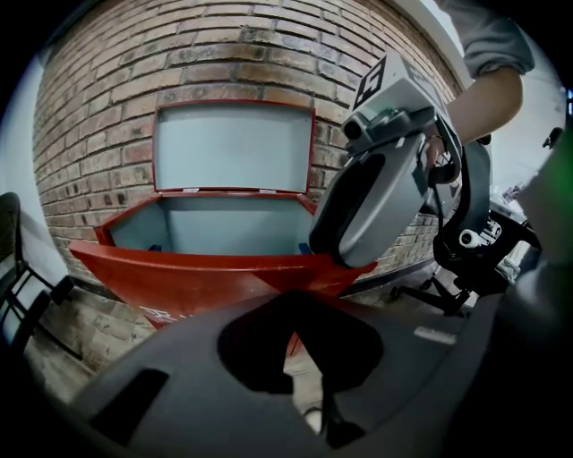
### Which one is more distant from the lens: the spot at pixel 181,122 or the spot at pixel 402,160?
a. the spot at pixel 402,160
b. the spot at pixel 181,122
b

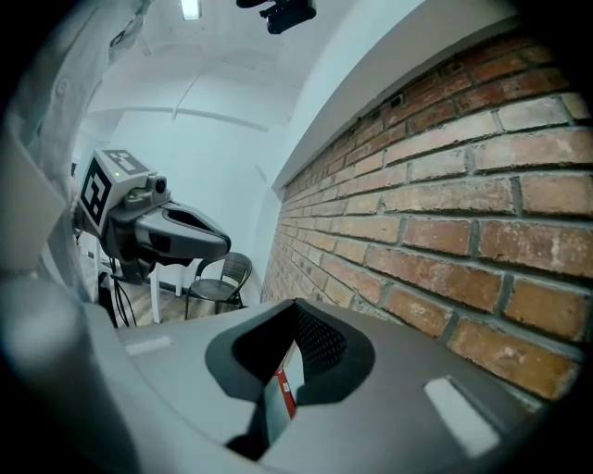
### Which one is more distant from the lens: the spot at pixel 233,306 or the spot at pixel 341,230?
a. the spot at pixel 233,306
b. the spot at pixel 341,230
a

